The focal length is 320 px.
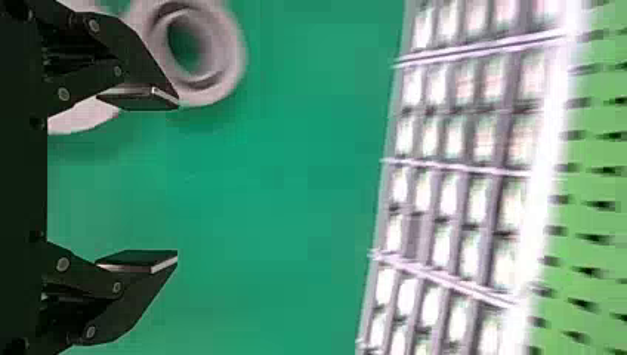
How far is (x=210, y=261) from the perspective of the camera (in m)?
0.366

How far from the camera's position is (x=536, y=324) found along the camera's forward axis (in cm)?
50.7

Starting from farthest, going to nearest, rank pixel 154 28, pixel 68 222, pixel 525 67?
pixel 525 67 → pixel 154 28 → pixel 68 222

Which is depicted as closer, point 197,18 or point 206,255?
point 197,18

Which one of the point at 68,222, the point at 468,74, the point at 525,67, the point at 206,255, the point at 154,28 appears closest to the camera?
the point at 68,222

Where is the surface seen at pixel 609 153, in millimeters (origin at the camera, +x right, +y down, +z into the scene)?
(423, -40, 452)

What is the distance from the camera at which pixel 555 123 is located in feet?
1.431

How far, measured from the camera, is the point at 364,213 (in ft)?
1.762

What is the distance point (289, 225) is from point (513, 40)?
38.3cm

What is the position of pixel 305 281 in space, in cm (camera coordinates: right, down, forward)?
(-1.4, 14.8, 46.8)

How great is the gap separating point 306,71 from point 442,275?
0.349 m

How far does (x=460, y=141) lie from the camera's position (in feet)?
1.496

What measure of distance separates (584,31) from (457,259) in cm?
39.2

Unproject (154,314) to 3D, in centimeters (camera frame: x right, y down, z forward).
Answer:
(-16.7, 13.9, 32.9)

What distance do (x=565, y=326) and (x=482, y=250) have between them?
20.7 centimetres

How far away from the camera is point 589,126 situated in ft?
1.546

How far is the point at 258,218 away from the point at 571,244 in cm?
47.1

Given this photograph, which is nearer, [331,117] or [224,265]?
[224,265]

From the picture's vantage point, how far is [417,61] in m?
0.515

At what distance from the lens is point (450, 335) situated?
0.450 m

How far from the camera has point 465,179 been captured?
0.452m

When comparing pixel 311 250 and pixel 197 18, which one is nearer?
pixel 197 18

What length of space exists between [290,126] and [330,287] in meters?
0.261
